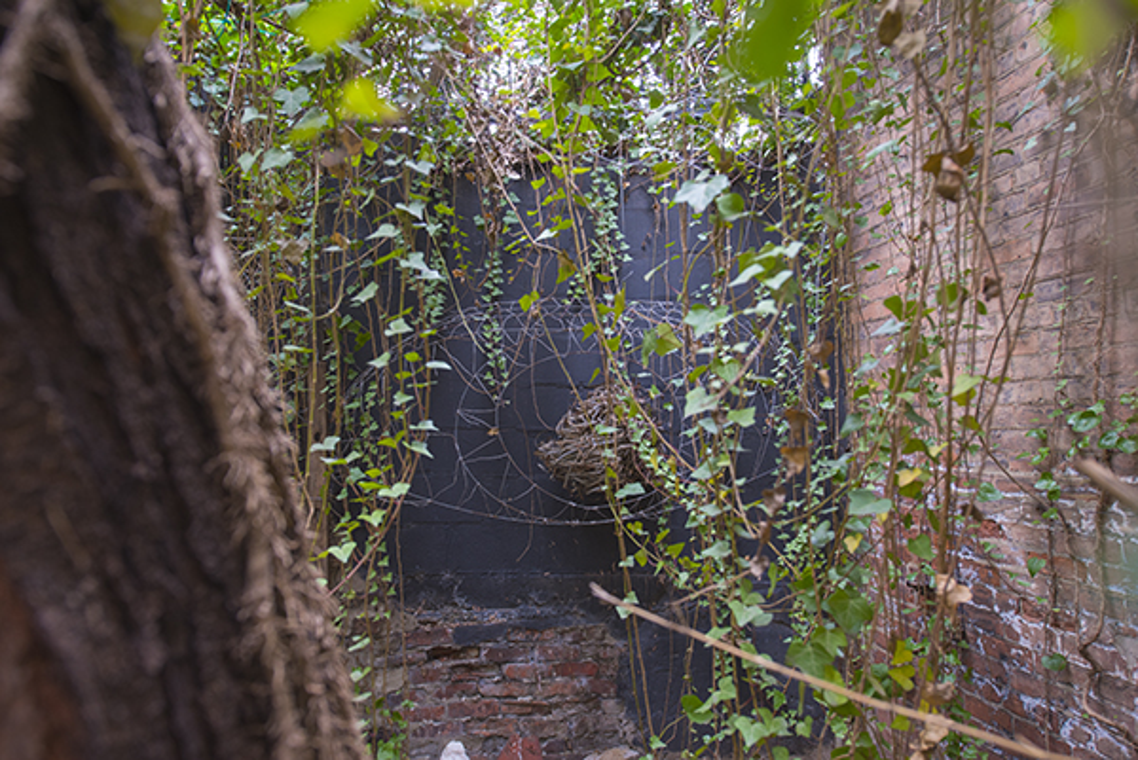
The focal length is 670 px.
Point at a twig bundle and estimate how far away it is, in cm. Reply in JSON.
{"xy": [592, 446], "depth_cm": 265.6}
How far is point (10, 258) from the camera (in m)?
0.79
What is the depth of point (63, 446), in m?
0.80
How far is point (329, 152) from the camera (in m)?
2.04
